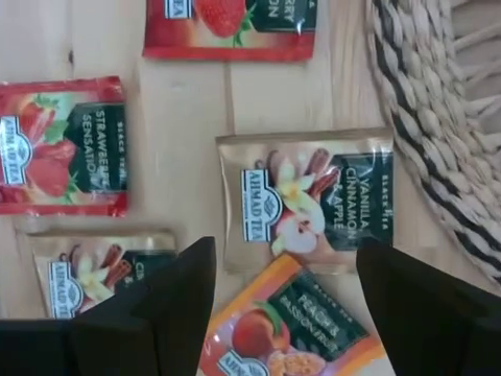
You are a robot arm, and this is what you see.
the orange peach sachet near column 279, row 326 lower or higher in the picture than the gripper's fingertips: lower
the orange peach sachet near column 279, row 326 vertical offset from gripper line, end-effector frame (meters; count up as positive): -0.06
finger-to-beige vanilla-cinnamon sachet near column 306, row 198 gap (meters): 0.05
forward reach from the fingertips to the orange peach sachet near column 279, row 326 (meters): 0.03
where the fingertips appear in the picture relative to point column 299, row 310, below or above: above
